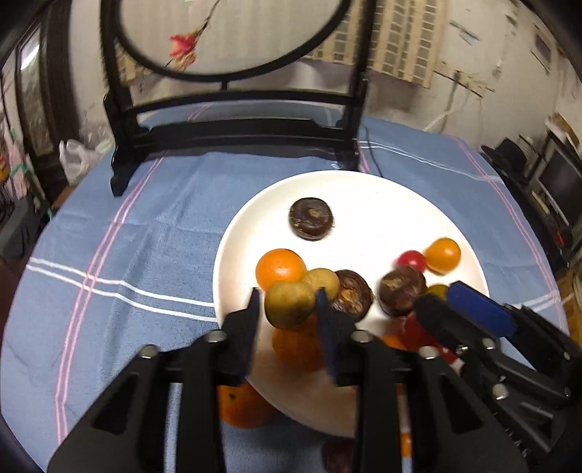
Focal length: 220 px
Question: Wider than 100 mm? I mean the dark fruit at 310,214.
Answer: No

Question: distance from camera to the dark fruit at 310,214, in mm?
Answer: About 208 mm

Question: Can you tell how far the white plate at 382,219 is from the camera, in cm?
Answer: About 23.6 cm

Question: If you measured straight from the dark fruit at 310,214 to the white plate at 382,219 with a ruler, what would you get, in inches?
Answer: About 3.6 in

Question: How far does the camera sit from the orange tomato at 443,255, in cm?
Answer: About 17.8 cm

